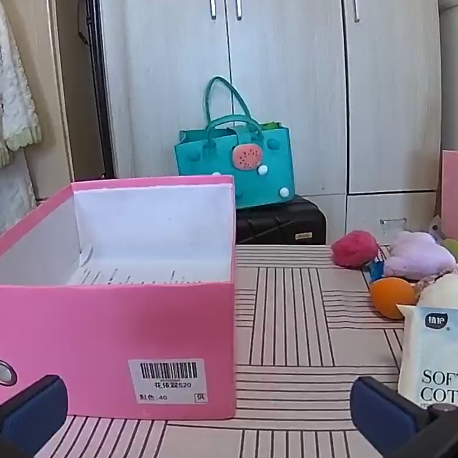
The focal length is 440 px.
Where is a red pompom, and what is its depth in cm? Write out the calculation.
Position in the image: (357, 247)
Edges: (333, 262), (375, 238)
Size in the image = √((375 - 333)² + (262 - 238)²) = 48 px
Real size ≈ 5.9 cm
Depth = focal length × real size / size in the image = 440 × 5.9 / 48 = 54.1 cm
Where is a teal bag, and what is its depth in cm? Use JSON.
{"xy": [249, 150], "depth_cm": 106.1}
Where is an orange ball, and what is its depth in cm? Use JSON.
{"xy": [387, 292], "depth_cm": 40.5}
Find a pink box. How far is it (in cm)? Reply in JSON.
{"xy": [108, 289], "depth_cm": 25.8}
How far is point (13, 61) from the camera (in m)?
1.07
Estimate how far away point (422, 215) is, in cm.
136.9
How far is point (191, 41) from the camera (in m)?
1.11
